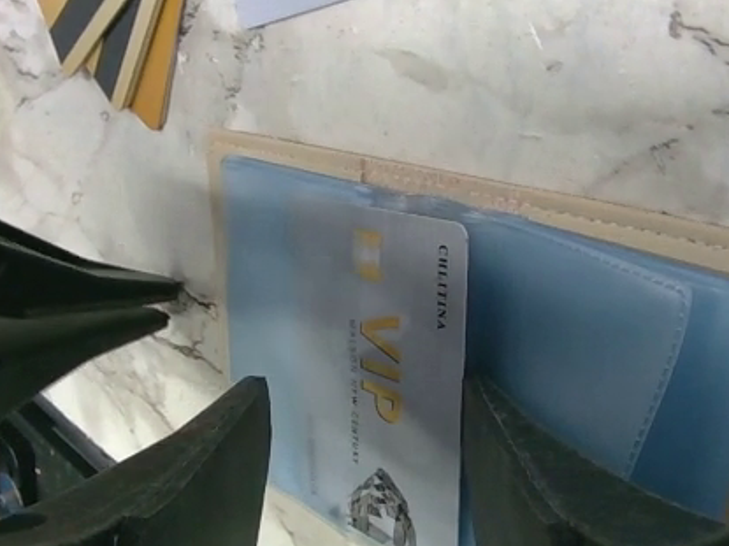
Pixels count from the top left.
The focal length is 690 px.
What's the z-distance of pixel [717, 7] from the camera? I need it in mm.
~105 mm.

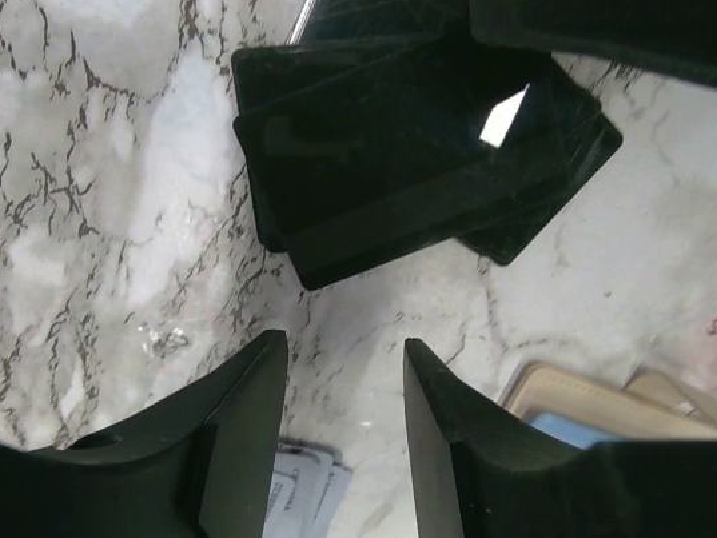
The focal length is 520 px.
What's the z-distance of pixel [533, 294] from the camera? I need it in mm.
~172 mm.

